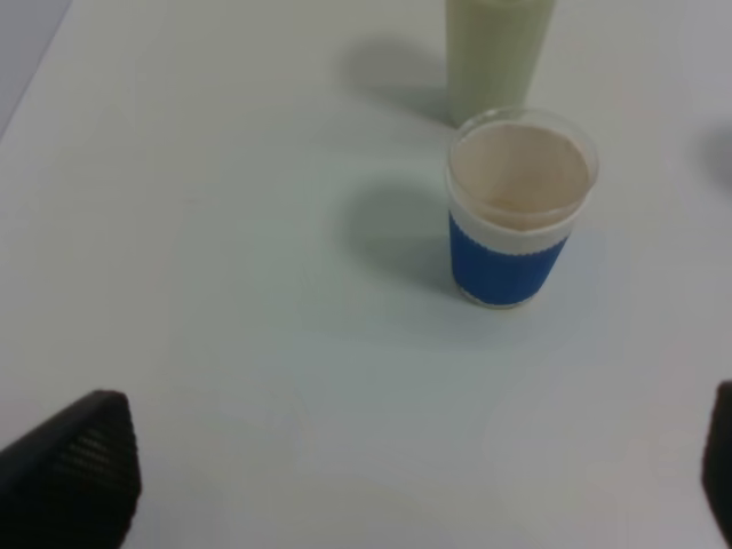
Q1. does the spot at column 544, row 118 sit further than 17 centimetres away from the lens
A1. Yes.

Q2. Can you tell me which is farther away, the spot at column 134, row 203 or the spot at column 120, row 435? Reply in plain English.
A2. Measured from the camera, the farther of the spot at column 134, row 203 and the spot at column 120, row 435 is the spot at column 134, row 203.

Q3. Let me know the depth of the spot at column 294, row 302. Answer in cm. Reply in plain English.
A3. The spot at column 294, row 302 is at a depth of 41.7 centimetres.

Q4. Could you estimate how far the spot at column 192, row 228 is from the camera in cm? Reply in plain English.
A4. The estimated depth of the spot at column 192, row 228 from the camera is 45.2 centimetres.

